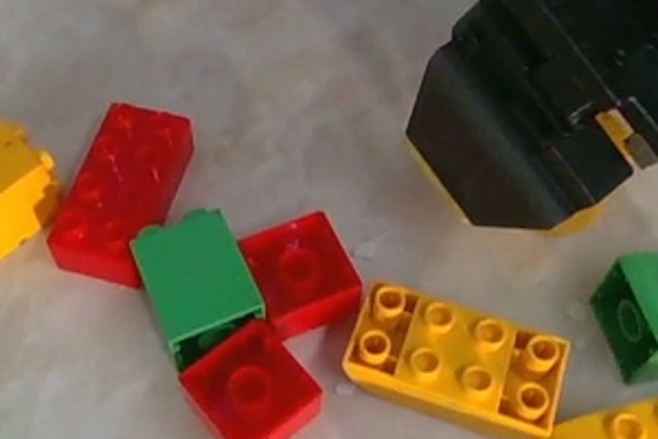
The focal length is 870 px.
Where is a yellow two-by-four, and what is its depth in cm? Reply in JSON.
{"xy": [459, 354], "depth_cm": 26.3}
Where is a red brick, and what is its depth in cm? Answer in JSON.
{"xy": [251, 391], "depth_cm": 26.0}
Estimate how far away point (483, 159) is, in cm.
25.1
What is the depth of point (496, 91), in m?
0.24
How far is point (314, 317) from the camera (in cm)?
27.8
